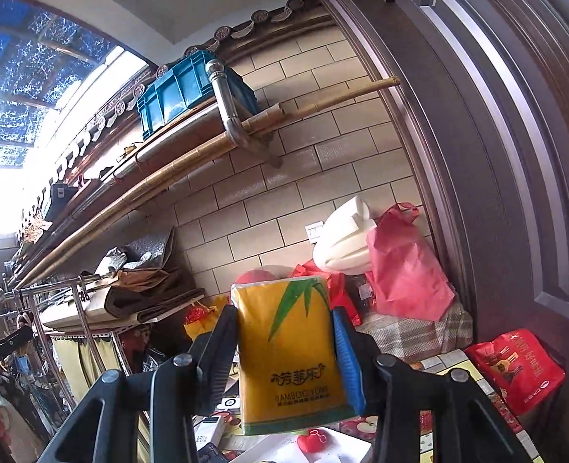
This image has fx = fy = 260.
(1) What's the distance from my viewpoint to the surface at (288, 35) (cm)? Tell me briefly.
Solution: Maybe 111.6 cm.
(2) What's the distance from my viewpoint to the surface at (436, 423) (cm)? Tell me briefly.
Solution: Maybe 5.3 cm.
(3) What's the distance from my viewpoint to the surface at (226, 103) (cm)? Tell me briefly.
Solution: Maybe 68.5 cm.
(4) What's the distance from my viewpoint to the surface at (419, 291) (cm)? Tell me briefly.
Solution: Maybe 68.0 cm.
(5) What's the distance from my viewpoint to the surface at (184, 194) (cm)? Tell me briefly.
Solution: Maybe 131.5 cm.
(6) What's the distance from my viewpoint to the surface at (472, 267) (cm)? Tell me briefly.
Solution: Maybe 64.2 cm.
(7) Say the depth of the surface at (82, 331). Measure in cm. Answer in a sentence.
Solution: Its depth is about 99.1 cm.
